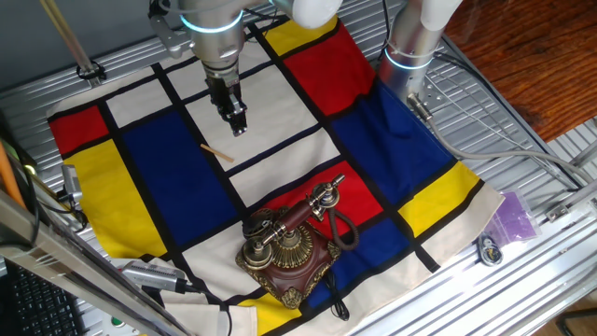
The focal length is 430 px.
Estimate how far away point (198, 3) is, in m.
0.637
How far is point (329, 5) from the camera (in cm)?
64.8
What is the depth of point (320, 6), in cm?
63.3
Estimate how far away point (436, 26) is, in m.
0.964
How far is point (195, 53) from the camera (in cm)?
74.7
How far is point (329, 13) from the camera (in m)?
0.664
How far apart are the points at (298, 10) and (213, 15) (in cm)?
13.4
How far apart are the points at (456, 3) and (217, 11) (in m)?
0.548
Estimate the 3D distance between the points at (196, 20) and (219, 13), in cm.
3.9
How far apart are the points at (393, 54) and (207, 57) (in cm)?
52.5
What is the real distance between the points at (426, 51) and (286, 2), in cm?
51.5
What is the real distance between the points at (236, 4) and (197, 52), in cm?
11.8
